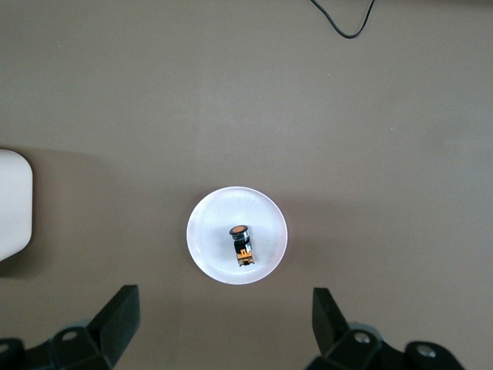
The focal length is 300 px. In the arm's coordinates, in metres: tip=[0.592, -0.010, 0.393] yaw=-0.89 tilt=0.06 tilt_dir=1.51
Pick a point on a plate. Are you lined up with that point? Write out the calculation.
Plate: pixel (229, 207)
Where the gripper would land: (249, 201)
Offset right in the picture ≈ -0.037 m
Offset up in the picture ≈ -0.011 m
Picture right, in the arm's axes = (cos(yaw), sin(yaw)) = (cos(-0.89), sin(-0.89)) = (0.629, -0.777)
Picture up, in the arm's axes = (-sin(yaw), cos(yaw)) = (0.777, 0.629)
Move = offset right × picture right + offset up × picture up = -0.037 × (0.629, -0.777) + (-0.011) × (0.777, 0.629) = (-0.032, 0.022) m
Goal = tip + move = (0.592, -0.010) + (-0.032, 0.022) = (0.560, 0.012) m
Distance to move = √((-0.032)² + 0.022²) = 0.039 m
Lined up (within 0.02 m)? 0.039 ≥ 0.02, so no
